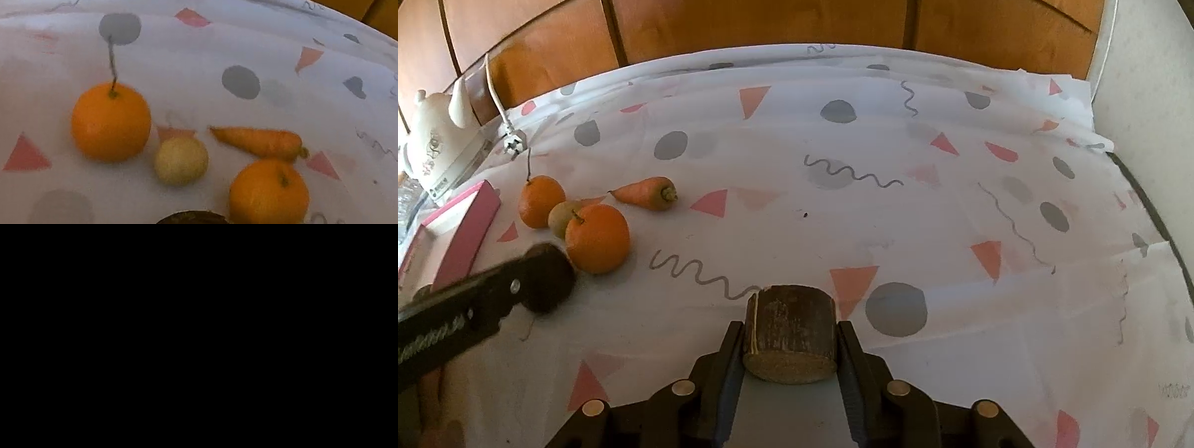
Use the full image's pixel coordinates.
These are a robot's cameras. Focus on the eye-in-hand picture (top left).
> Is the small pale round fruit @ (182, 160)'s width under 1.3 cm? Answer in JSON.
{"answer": false}
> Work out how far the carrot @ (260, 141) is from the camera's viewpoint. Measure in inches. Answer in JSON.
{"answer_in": 6.9}
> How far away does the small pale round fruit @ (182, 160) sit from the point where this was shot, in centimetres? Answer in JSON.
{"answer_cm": 14.2}
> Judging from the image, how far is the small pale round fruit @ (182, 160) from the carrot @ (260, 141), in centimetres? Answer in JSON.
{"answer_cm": 5.7}
